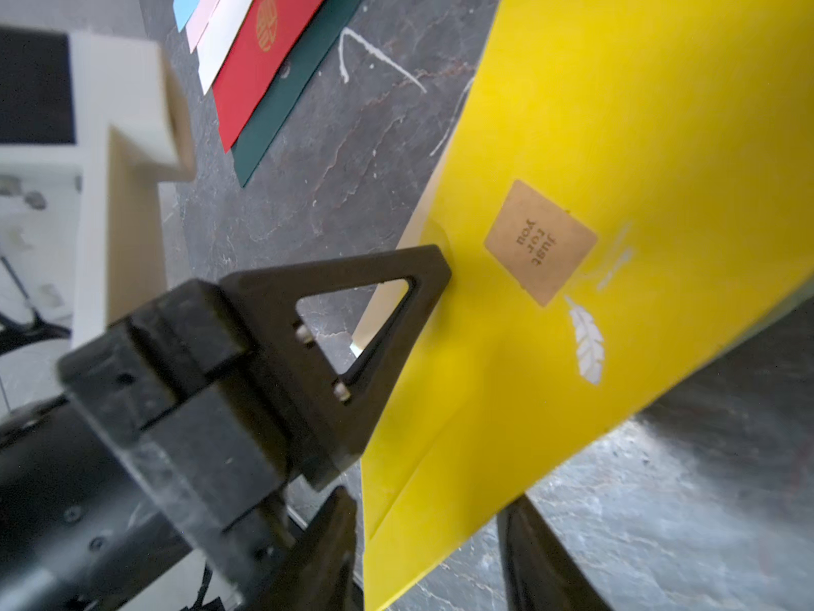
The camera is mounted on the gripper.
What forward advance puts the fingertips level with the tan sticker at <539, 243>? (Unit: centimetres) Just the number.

4.7

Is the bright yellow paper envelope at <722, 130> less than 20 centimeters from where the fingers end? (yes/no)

Yes.

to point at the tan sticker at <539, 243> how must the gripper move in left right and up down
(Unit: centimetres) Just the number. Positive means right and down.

[3.4, -5.5]

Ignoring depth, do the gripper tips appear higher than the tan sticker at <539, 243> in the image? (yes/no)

No.

